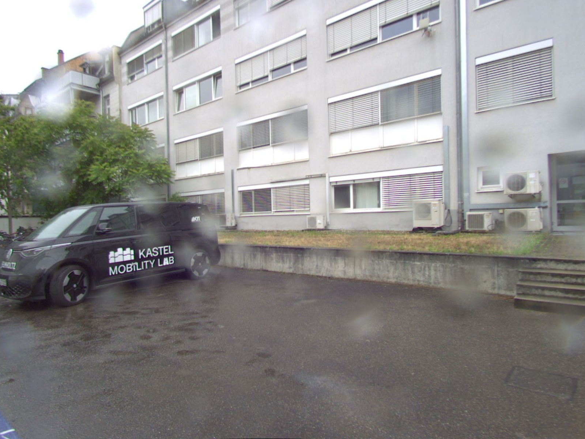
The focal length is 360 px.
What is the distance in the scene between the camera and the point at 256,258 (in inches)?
387

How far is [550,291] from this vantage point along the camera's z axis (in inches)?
221

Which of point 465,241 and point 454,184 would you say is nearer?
point 465,241

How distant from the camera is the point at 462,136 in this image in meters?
11.8

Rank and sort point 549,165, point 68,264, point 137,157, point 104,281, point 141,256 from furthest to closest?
point 137,157
point 549,165
point 141,256
point 104,281
point 68,264

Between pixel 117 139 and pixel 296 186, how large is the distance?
10112mm

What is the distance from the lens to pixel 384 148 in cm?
1334

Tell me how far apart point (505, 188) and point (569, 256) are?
5795 mm

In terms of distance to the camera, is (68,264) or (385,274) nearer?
(68,264)

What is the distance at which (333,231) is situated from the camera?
14141 mm

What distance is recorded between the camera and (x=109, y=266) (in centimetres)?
696

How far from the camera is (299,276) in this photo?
28.8 ft

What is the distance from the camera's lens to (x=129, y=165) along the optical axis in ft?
55.1

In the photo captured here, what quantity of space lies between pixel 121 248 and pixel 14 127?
12.9m

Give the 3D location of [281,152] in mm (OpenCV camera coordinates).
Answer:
(-535, -2955, 16419)

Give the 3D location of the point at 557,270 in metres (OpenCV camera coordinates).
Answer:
(4.03, 0.76, 5.90)

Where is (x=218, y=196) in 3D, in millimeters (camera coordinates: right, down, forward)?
(-3900, -1194, 18978)

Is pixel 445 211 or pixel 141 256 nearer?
pixel 141 256

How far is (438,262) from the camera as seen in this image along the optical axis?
7.03 metres

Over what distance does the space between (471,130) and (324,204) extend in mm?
5677

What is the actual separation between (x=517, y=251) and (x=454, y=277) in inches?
42.5

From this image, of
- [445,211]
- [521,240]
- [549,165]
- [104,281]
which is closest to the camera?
[104,281]

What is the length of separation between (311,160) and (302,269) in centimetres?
724
